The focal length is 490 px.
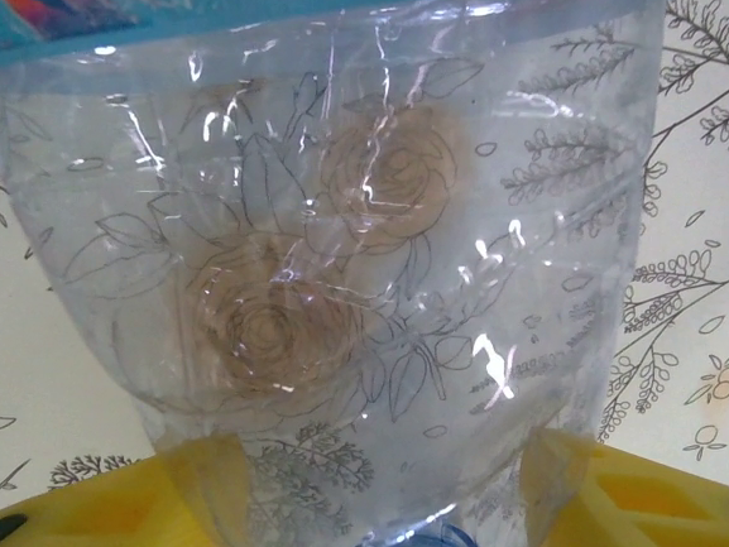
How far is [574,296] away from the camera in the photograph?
0.361 ft

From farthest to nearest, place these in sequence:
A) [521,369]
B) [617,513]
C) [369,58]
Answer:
[521,369] → [369,58] → [617,513]

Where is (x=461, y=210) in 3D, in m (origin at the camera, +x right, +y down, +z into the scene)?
(0.020, -0.013, 0.103)

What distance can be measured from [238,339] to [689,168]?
0.104 metres

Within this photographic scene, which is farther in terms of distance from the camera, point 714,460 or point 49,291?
point 714,460

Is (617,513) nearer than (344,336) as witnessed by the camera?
Yes

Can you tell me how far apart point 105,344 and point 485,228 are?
0.084 metres

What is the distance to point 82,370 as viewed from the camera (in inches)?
4.15

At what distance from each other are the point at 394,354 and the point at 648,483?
55 mm

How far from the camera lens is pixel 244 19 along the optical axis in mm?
90

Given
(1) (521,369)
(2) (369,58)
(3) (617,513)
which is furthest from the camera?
(1) (521,369)

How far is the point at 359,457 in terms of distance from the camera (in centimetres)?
11.6

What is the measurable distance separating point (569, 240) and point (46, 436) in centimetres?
12.3

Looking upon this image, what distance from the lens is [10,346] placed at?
103 mm

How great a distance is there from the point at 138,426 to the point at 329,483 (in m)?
0.046

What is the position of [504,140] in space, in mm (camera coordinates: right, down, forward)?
(29, -27, 100)

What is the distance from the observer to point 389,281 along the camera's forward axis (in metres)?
0.105

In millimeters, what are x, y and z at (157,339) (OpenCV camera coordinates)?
(-44, 14, 105)

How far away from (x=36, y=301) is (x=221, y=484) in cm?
5.5

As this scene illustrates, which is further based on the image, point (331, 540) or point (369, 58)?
point (331, 540)

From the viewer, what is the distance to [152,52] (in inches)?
3.55

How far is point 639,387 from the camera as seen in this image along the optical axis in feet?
0.387

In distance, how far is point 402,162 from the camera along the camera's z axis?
99mm
